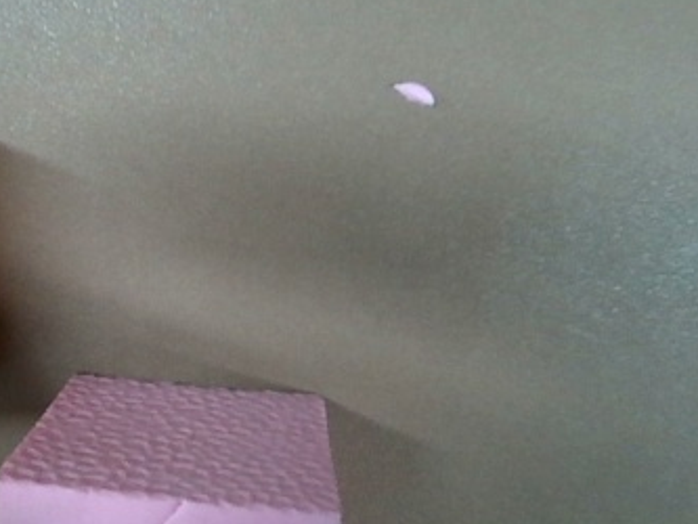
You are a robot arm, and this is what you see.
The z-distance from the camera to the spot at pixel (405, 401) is 19.4 cm.
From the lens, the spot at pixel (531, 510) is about 20.2 cm away.
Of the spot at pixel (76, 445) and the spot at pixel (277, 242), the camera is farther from the spot at pixel (277, 242).
